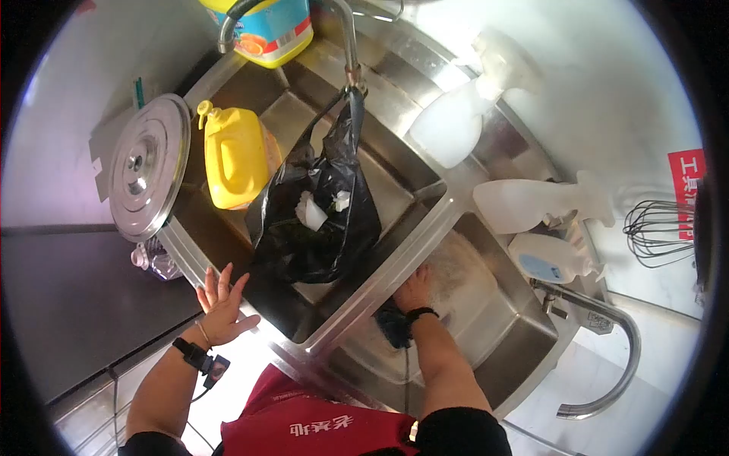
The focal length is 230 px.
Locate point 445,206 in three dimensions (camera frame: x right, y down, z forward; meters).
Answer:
(0.159, -0.047, 0.394)

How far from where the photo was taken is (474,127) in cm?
25.4

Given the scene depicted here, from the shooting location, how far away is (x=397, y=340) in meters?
0.589

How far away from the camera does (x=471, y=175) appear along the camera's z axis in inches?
15.18

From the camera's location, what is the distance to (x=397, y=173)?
0.583 m

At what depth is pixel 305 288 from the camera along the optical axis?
2.047ft

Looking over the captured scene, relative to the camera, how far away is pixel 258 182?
15.62 inches

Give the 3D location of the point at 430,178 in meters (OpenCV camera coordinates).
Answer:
(0.192, -0.138, 0.571)

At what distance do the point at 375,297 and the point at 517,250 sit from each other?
287 millimetres

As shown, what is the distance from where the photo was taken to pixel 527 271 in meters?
0.358

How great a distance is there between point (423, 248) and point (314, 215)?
27.4 centimetres

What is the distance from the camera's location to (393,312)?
1.881 ft

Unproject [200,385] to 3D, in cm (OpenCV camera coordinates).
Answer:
(-25.8, 25.3, 25.9)

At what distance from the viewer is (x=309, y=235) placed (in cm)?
58.4

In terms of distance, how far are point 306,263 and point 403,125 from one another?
0.358 m

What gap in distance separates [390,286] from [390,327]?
0.260m
